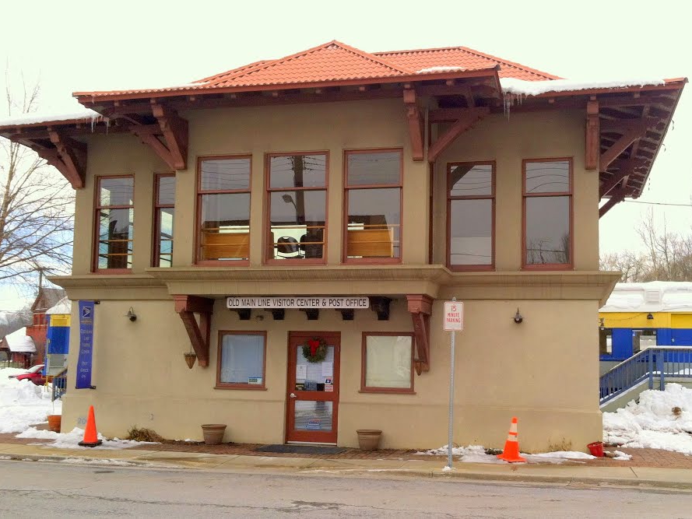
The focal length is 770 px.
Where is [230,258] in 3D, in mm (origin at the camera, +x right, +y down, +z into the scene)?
(-2372, -16, 15872)

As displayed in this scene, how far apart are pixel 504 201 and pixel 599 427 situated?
4657 millimetres

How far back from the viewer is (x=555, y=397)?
48.1ft

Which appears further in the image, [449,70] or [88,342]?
[88,342]

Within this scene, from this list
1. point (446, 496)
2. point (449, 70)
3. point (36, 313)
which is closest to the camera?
point (446, 496)

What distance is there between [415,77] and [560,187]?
12.4 ft

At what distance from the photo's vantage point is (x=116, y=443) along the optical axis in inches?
640

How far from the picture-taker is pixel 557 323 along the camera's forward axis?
14.8 meters

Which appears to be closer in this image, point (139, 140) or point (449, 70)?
point (449, 70)

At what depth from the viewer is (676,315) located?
1000 inches

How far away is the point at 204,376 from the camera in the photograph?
16.5 metres

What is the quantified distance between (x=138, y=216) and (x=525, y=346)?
895 centimetres

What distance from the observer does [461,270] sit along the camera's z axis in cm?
1548

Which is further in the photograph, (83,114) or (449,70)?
(83,114)

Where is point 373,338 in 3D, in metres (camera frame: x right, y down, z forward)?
(0.55, 1.61, 15.68)

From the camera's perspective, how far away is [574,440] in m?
14.4

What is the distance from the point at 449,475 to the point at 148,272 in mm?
7580

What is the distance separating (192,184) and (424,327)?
563 cm

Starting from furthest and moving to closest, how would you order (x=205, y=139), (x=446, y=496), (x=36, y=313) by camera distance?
(x=36, y=313) > (x=205, y=139) > (x=446, y=496)

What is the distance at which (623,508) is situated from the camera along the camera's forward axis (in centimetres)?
953

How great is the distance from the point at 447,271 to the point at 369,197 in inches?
85.0

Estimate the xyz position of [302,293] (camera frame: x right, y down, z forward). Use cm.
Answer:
(-85, 67, 1505)

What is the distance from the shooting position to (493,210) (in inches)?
609
